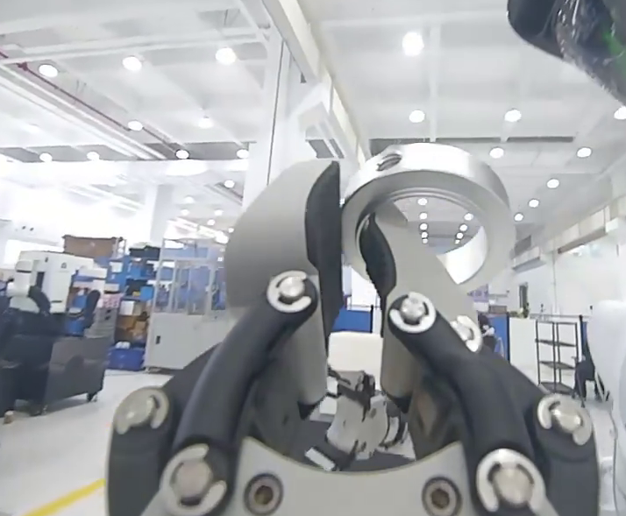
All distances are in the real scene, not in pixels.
spatial distance the spot at (96,381) to the spot at (92,355) - 0.32 m
depth at the spot at (110,132) - 6.85 m
estimated 3D distance, the spot at (131,266) to the spot at (110,132) - 2.28 m
camera proximity the spot at (531,279) vs the spot at (36,262) - the spot at (36,262)
the spot at (131,266) depth from viewpoint - 6.44 m
depth to the spot at (364,462) - 0.51 m
the spot at (96,381) distance from viewpoint - 4.71 m
camera depth of the spot at (92,355) - 4.60 m
